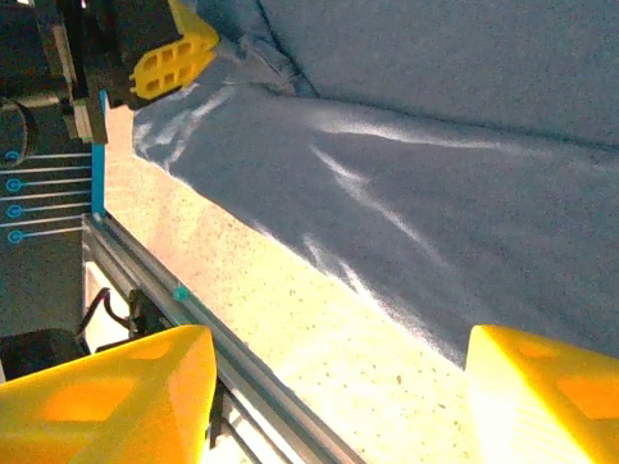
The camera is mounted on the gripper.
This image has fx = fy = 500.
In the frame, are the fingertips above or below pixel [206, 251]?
below
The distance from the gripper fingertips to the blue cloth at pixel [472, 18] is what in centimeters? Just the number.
17.5
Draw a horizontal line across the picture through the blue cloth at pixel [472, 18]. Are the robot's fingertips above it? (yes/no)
no
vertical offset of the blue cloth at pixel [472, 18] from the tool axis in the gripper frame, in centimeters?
3.1 up
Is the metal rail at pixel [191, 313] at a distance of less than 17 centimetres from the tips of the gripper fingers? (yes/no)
no
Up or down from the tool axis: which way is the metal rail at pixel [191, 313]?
down
